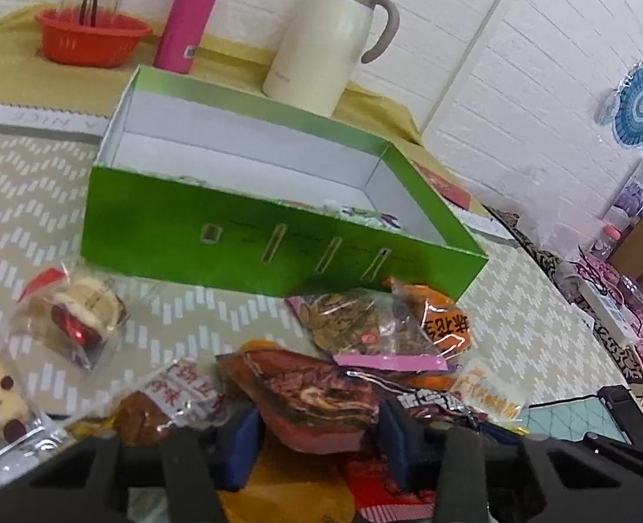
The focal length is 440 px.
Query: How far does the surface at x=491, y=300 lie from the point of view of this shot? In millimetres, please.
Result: approximately 432 millimetres
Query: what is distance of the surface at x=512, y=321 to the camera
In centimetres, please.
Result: approximately 41.8 centimetres
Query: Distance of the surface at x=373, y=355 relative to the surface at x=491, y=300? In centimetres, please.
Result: approximately 24.8 centimetres
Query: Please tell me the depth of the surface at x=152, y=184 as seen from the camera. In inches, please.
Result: approximately 8.4 inches
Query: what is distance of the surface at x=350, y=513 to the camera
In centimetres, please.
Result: approximately 15.9 centimetres
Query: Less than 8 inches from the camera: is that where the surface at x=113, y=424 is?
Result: yep
